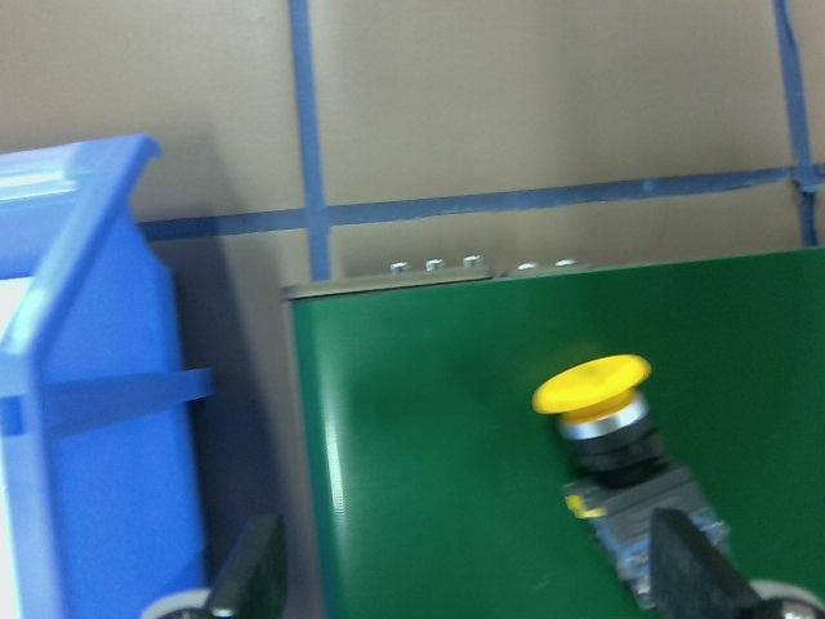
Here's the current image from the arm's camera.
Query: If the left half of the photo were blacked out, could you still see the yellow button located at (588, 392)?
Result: yes
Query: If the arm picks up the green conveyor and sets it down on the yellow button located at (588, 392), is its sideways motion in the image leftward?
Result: no
